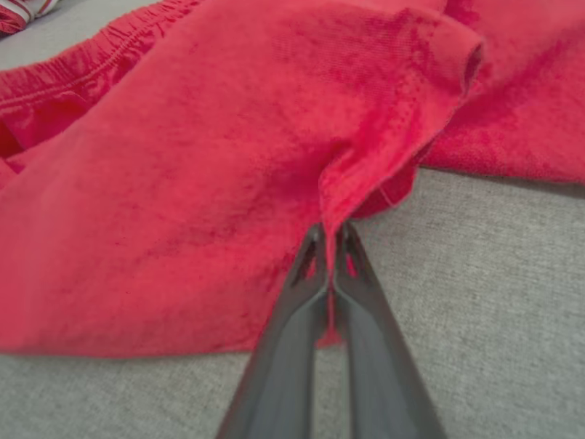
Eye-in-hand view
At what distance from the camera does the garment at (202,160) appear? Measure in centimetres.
Roughly 11.1 cm
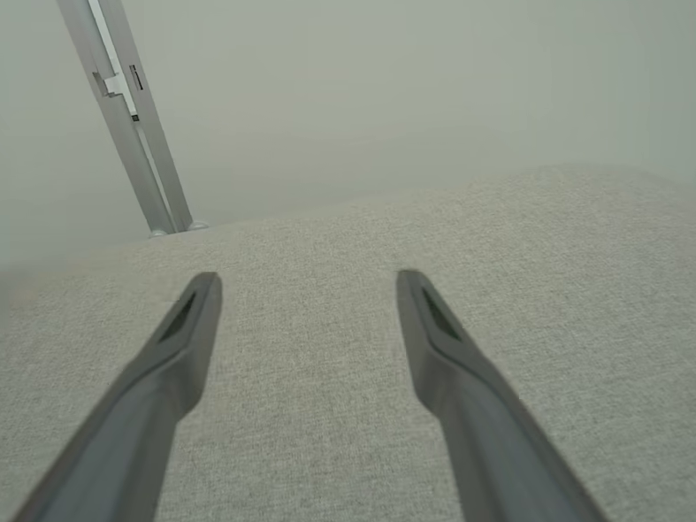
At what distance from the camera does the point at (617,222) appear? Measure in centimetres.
Roughly 34.6 cm
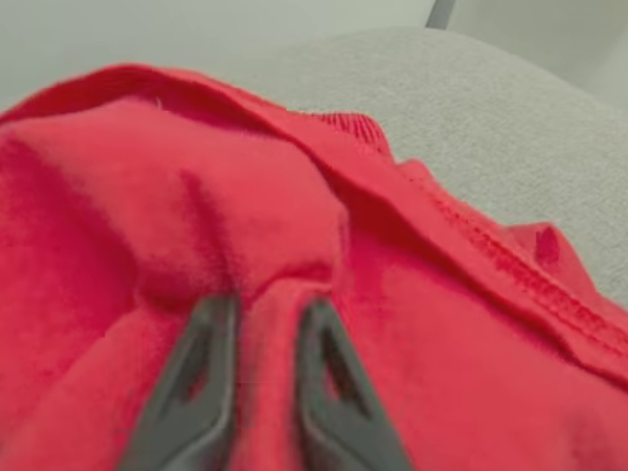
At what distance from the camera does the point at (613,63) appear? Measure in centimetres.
Roughly 199.1 cm
